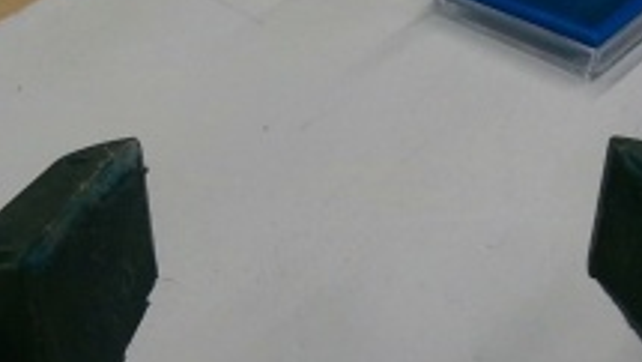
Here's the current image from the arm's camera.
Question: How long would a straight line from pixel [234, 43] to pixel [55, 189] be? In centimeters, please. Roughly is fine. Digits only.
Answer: 24

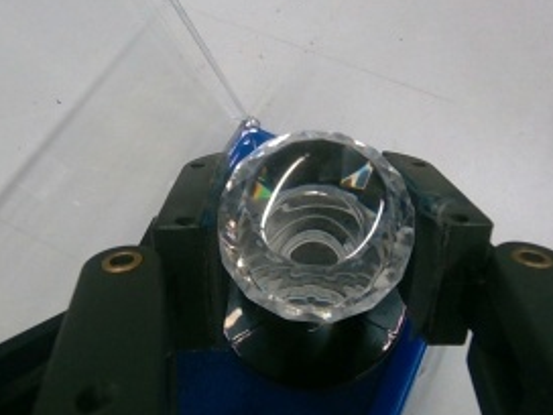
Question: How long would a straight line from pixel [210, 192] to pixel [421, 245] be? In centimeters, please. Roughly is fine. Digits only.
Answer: 5

